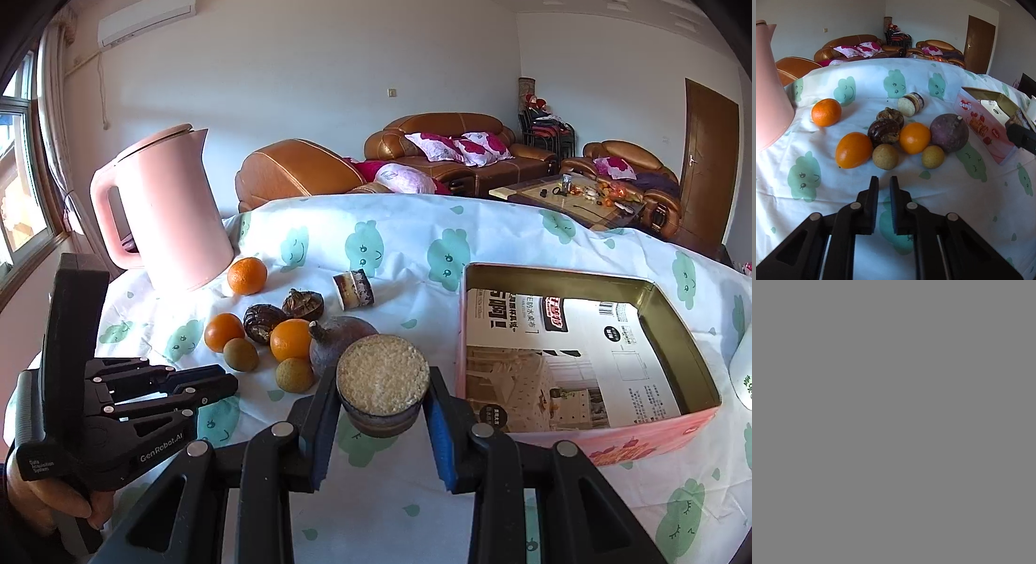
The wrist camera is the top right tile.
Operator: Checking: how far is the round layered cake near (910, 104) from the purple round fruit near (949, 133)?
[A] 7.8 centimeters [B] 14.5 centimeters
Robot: A
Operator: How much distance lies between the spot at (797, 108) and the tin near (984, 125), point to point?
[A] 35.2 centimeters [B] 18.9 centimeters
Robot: A
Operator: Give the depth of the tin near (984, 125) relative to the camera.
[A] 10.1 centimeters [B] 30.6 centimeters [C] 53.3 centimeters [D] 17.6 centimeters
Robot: D
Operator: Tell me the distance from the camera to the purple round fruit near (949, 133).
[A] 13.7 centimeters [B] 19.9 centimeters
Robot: A
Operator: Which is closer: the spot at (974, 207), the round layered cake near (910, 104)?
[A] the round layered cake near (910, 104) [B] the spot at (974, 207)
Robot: B
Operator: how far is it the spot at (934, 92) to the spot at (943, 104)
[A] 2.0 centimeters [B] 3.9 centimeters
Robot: B
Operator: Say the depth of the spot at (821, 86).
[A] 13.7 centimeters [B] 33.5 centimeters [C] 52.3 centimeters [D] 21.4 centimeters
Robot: D
